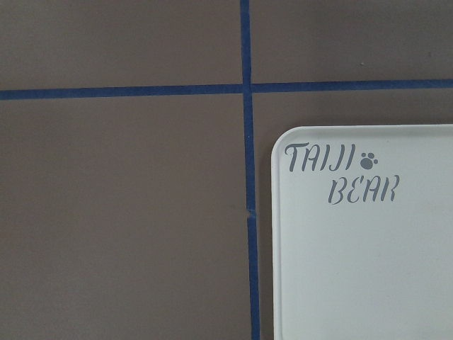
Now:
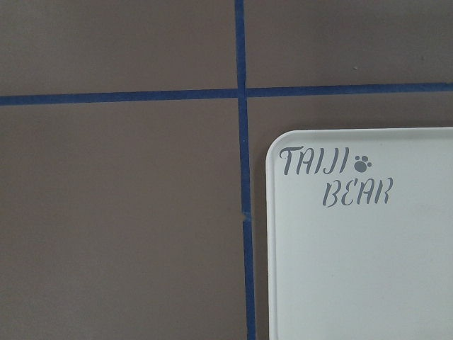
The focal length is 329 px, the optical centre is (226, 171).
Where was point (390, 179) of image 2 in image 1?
[396, 176]
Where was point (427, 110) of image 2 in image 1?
[434, 106]
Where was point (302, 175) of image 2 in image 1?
[308, 172]
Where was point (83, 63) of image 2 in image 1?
[86, 57]
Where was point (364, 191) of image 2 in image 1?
[370, 188]
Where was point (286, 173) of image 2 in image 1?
[291, 170]
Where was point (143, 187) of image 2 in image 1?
[147, 183]
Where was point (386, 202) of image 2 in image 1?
[392, 200]
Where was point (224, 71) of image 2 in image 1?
[229, 67]
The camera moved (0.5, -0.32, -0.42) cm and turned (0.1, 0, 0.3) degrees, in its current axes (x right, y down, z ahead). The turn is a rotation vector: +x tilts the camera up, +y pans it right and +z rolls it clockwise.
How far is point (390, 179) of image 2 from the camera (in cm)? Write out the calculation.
Same point in image 1: (396, 176)
Lens distortion: small
Without the rotation = (396, 176) rotated by (-0.1, 0, -0.3) degrees = (396, 176)
Parallax in x = 396 − 390 = 6 px, too small to triangulate
Depth ≈ 37.2 cm
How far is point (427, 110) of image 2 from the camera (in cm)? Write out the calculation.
Same point in image 1: (434, 106)
Lens distortion: small
Without the rotation = (434, 106) rotated by (-0.1, 0, -0.3) degrees = (434, 106)
Parallax in x = 434 − 427 = 7 px, too small to triangulate
Depth ≈ 37.2 cm
